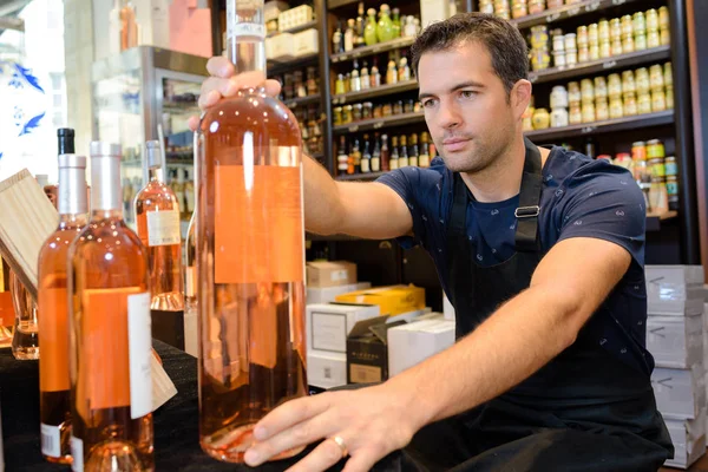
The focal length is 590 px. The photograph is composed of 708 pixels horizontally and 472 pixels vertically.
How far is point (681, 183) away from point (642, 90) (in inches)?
20.5

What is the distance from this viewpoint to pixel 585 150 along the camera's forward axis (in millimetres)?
3277

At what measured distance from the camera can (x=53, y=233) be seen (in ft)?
1.94

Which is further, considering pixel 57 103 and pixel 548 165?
pixel 57 103

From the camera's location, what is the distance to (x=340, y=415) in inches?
20.9

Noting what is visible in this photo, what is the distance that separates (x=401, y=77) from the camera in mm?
3887

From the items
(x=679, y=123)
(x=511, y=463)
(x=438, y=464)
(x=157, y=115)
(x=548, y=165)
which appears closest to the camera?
(x=511, y=463)

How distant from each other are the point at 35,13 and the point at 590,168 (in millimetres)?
4567

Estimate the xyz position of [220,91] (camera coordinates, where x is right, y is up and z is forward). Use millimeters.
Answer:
(-144, 155, 634)

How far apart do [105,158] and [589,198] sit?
0.95 m

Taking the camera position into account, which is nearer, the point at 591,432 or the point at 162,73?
the point at 591,432

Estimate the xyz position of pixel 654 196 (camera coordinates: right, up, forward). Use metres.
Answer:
(1.48, 0.19, 2.90)

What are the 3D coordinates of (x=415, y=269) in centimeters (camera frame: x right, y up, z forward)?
(41, -22, 387)

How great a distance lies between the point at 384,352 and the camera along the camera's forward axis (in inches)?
111

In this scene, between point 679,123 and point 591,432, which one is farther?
point 679,123

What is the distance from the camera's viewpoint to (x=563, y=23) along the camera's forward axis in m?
3.36

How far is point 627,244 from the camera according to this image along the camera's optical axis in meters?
1.08

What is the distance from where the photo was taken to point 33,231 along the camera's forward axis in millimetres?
621

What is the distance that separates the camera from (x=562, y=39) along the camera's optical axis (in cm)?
321

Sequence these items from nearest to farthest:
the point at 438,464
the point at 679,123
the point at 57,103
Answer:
the point at 438,464 → the point at 679,123 → the point at 57,103

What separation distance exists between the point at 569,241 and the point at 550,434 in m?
0.33

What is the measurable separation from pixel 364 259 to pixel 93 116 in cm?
238

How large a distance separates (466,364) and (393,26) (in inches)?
144
